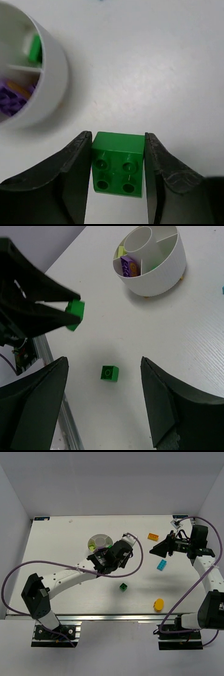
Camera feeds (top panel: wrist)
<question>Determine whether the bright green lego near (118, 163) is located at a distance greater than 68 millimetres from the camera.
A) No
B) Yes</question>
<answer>B</answer>
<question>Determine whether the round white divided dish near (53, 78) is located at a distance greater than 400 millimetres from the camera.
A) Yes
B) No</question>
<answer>B</answer>
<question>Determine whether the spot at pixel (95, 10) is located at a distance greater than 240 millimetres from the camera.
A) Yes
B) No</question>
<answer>A</answer>
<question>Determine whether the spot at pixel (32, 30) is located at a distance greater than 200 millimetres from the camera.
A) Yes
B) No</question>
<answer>A</answer>
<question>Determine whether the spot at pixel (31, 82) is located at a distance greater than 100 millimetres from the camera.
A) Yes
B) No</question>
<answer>A</answer>
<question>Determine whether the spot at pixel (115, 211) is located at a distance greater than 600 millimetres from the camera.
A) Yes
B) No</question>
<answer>B</answer>
